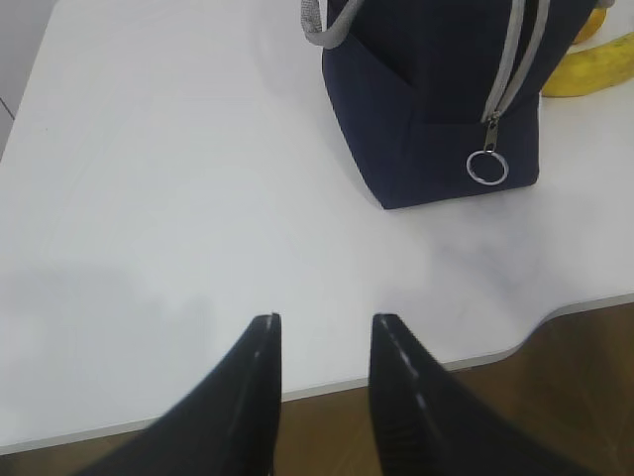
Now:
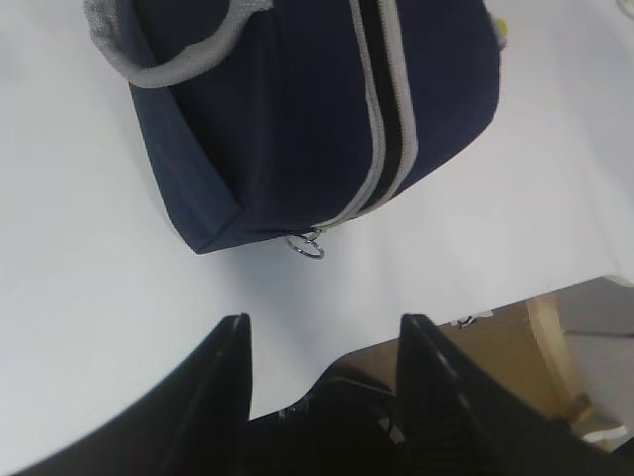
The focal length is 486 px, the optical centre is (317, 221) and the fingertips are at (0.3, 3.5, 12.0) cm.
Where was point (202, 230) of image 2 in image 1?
[389, 161]
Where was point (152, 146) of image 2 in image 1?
[342, 111]
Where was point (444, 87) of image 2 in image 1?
out of view
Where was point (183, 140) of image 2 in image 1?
[366, 66]
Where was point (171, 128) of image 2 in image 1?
[357, 69]
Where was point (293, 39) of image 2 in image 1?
out of view
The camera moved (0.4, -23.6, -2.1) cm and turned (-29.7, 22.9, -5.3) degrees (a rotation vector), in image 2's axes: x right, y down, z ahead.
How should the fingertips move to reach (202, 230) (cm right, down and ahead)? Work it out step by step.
In image 1: (389, 161)
Lens distortion: small
With the camera's turn undone = (389, 161) rotated by (29.7, -22.9, 5.3) degrees = (201, -151)
Parallax in y = -151 - 230 = -381 px
Pixels from centre = -151 - 221 = -372 px
Depth = (focal length × move down - pixels from centre × move ahead) / parallax = (486 × (-23.6) - (-372) × (-2.1)) / (-381) = (-11469.6 - 781.2) / (-381) = -12250.8 / (-381) = 32.2 cm
Right of the camera = (x - centre x) × depth / focal length = (202 - 317) × 32.2 / 486 = -7.6 cm
Down from the camera = (y - centre y) × depth / focal length = (230 - 221) × 32.2 / 486 = 0.6 cm
Offset = (right, down, depth) - fingertips = (-7.6, 0.6, 32.2) - (0.3, 3.5, 12.0) = (-7.9, -2.9, 20.2) cm
Would closing now pinch that exact spot? no
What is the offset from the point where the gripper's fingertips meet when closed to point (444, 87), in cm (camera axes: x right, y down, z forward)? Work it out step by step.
In image 1: out of view, so can't triangulate
Estimated depth ≈ 22.5 cm
Right of the camera = (x - centre x) × depth / focal length = (444 - 317) × 22.5 / 486 = 5.9 cm
Down from the camera = (y - centre y) × depth / focal length = (87 - 221) × 22.5 / 486 = -6.2 cm
Offset = (right, down, depth) - fingertips = (5.9, -6.2, 22.5) - (0.3, 3.5, 12.0) = (5.6, -9.7, 10.5) cm
Would closing now pinch that exact spot? no
